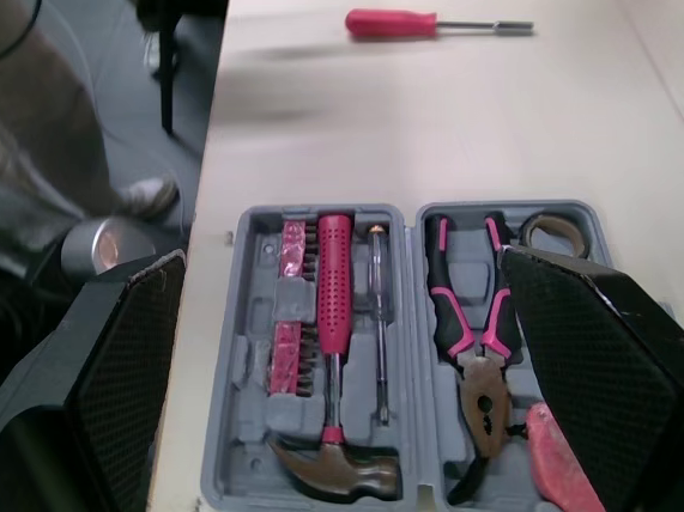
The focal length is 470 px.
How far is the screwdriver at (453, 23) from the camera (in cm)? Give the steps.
Actual size ≈ 17.4 cm
Endpoints: (345, 23), (532, 23)
Apparent size = 532 - 345 = 187 px
Distance = focal length · actual size / apparent size = 470 · 17.4 / 187 = 43.7 cm
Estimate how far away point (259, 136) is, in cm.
41.5
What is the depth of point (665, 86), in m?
0.381
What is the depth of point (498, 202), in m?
0.326
